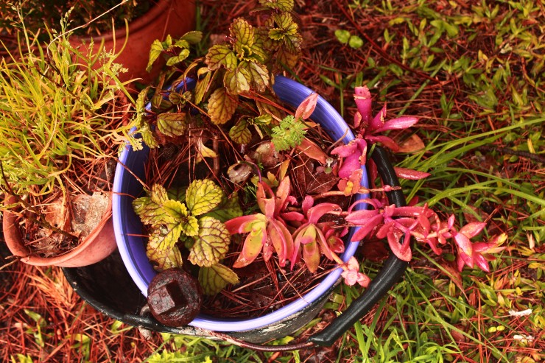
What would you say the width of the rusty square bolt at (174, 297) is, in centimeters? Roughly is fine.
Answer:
5 centimeters.
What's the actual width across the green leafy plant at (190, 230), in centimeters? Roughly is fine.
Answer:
12 centimeters.
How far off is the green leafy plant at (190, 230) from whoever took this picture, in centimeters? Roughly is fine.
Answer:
59 centimeters.
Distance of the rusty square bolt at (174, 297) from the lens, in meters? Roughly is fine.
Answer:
0.58 meters.
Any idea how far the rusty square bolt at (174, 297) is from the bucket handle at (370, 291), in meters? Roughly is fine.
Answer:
0.18 meters.
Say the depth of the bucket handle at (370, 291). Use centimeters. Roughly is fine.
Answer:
59 centimeters.
